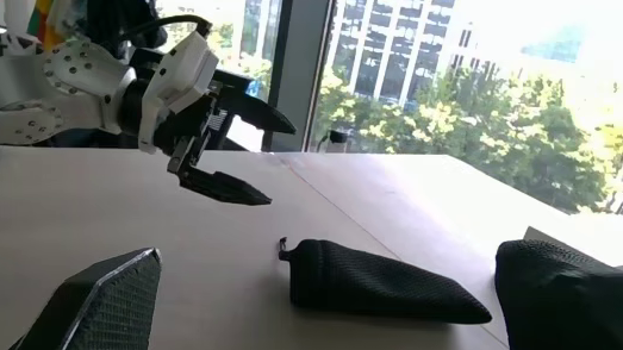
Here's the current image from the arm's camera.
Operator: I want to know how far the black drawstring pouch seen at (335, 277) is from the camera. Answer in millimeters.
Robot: 369
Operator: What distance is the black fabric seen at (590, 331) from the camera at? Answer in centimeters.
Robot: 6.7
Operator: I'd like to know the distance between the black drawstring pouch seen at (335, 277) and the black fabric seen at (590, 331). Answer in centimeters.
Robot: 30.3
